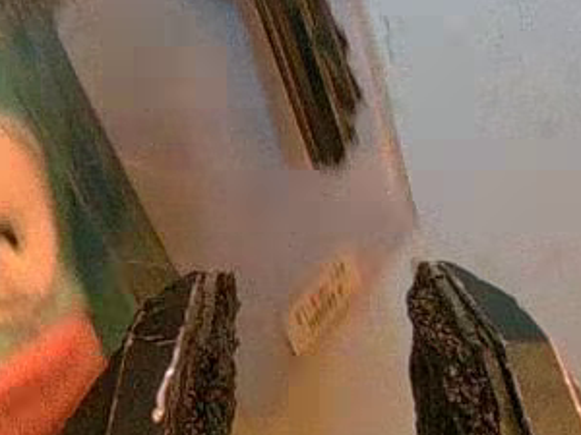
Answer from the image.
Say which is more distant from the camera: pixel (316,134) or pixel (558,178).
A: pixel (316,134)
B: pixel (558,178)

B

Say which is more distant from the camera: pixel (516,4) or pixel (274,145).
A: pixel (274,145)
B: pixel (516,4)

B

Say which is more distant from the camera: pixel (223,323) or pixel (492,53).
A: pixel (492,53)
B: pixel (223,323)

A

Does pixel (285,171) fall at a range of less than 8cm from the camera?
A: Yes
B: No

B

